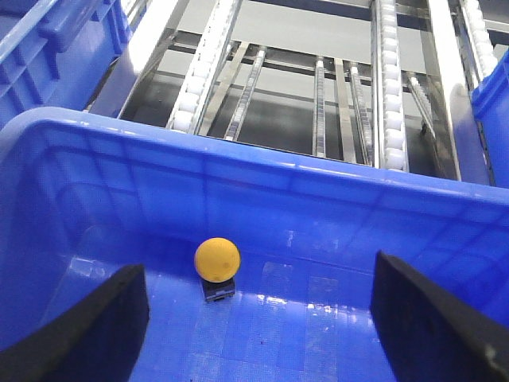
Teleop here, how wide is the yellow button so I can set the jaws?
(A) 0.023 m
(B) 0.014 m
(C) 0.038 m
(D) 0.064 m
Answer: (C) 0.038 m
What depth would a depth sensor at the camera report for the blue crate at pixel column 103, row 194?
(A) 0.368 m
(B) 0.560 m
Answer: (A) 0.368 m
